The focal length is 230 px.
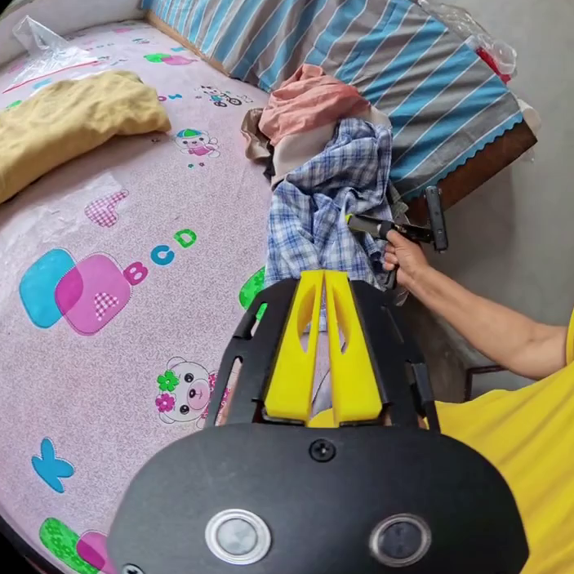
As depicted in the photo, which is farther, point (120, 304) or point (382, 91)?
point (382, 91)

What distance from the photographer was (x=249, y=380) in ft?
0.236

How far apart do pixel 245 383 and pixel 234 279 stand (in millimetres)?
389

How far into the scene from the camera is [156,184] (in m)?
0.435

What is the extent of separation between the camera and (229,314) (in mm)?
415

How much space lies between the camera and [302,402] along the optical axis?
0.066 metres

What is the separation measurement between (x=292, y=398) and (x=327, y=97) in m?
0.685

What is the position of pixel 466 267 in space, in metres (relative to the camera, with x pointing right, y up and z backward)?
(1.239, 0.126, -1.281)

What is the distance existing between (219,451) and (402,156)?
3.293ft

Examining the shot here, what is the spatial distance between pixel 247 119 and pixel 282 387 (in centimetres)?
77.4

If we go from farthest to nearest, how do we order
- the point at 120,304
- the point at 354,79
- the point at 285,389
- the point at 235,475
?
the point at 354,79, the point at 120,304, the point at 285,389, the point at 235,475

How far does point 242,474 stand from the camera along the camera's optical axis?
44mm

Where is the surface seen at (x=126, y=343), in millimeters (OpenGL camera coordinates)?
(-259, -91, -317)

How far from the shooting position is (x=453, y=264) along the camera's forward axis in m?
1.346

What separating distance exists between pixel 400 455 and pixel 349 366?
0.114 ft

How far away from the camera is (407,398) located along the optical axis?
61 mm

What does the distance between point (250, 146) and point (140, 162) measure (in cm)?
30.0

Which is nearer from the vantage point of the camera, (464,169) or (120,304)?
(120,304)

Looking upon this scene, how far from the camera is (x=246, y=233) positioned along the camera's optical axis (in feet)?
1.644

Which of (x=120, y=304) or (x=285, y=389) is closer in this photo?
(x=285, y=389)

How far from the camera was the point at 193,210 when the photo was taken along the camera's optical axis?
0.459 m

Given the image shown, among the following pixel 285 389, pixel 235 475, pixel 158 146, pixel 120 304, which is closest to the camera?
pixel 235 475

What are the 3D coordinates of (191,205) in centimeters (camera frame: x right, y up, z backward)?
(-21.0, 17.3, -46.0)
